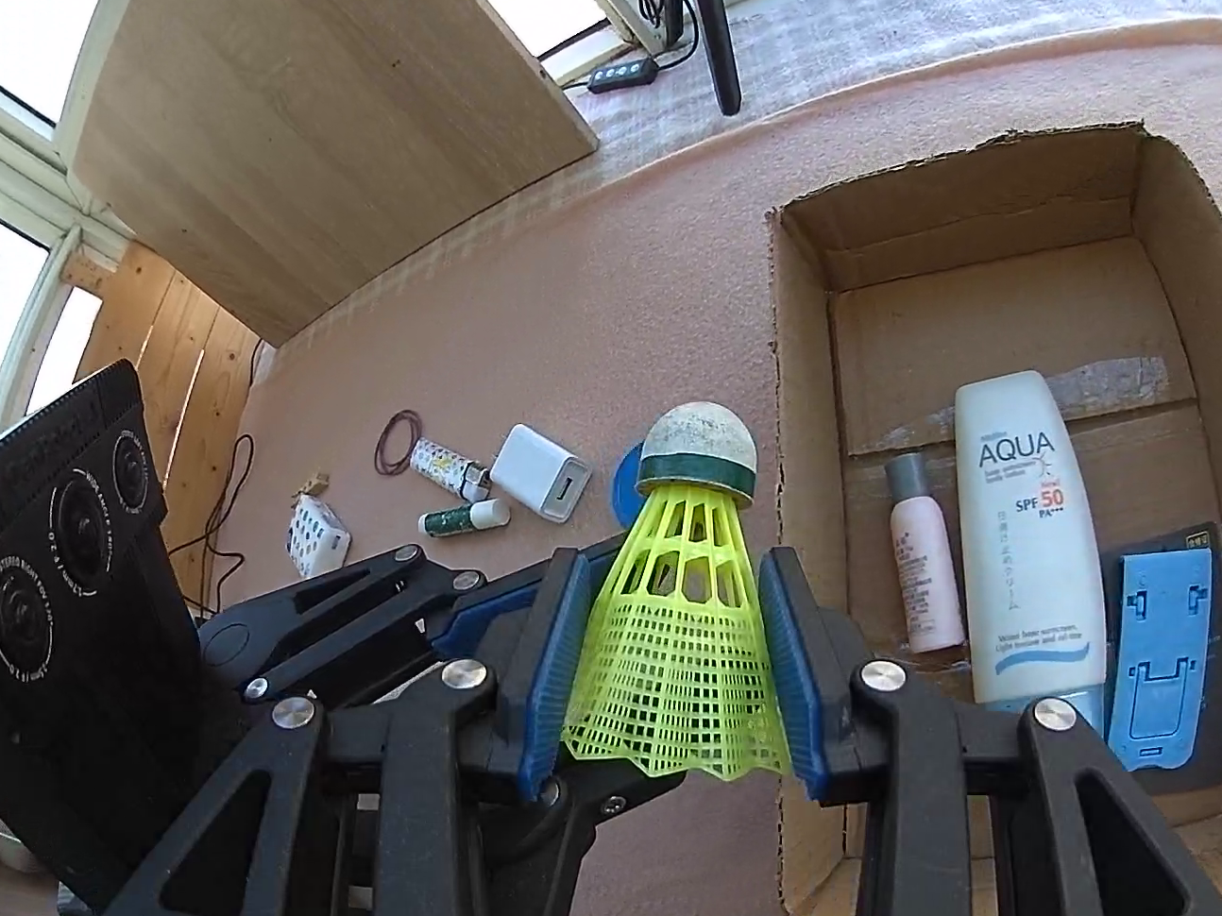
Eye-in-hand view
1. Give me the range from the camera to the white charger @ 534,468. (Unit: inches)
11.4
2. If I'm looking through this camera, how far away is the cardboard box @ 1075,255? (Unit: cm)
20.0
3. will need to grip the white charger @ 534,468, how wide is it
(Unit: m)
0.035
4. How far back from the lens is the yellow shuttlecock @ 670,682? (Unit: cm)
9.5
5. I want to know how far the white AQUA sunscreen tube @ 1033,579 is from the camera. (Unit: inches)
5.9
